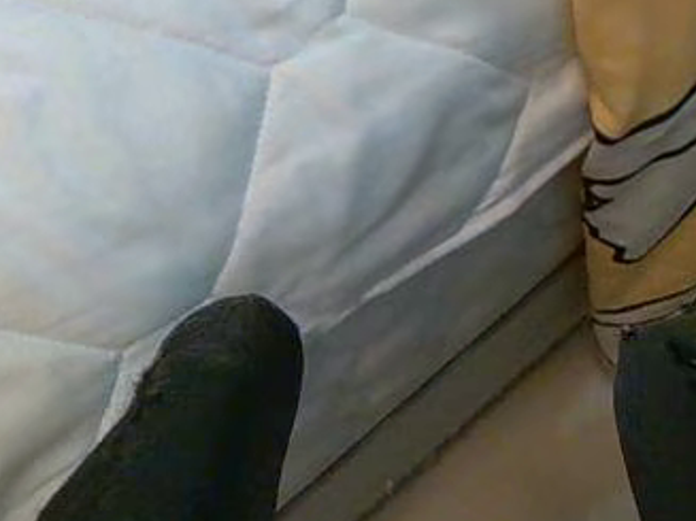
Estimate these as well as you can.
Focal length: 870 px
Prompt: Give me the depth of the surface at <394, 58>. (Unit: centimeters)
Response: about 30.8 centimeters

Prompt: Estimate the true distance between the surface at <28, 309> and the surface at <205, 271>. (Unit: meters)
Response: about 0.057 meters

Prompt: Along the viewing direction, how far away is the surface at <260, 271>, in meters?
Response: about 0.308 meters

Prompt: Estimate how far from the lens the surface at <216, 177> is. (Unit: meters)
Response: about 0.290 meters

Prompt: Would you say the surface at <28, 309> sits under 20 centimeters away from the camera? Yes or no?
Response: no

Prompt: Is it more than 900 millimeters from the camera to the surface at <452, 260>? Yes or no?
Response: no

